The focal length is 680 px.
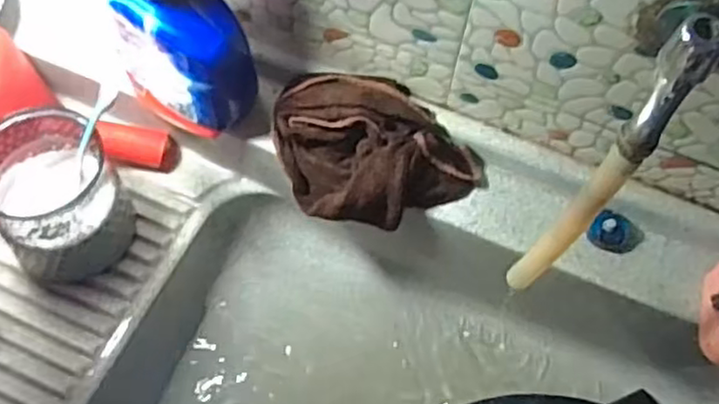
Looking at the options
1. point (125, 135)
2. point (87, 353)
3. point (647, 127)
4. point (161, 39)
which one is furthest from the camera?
point (125, 135)

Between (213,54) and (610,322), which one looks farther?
(610,322)

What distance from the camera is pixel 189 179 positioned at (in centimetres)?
67.4

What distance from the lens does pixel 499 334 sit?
706 millimetres

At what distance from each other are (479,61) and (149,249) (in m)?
0.345

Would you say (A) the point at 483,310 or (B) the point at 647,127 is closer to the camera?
(B) the point at 647,127

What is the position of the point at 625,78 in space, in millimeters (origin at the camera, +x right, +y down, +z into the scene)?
(189, -88, 472)

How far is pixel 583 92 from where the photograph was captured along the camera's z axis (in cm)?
50.5

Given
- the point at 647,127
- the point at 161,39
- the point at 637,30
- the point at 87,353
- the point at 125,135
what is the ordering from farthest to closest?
the point at 125,135, the point at 87,353, the point at 161,39, the point at 637,30, the point at 647,127

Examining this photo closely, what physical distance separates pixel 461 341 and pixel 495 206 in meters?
0.180

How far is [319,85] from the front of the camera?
0.578m

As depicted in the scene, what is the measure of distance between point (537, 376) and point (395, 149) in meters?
0.295

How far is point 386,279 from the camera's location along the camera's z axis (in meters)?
0.725

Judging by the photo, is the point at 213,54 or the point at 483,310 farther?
the point at 483,310

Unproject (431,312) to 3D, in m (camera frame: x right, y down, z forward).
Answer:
(0.077, 0.116, 0.729)

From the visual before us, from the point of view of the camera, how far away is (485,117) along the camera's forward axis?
1.921ft

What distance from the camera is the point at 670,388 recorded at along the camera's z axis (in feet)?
2.197

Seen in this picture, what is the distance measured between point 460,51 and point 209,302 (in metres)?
0.369

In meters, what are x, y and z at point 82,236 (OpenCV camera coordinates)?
(-0.225, 0.026, 0.560)

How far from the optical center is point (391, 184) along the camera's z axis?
568 mm

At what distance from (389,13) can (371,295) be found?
31.6 cm

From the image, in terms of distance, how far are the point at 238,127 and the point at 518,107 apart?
24.9cm

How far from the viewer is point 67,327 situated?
0.594m
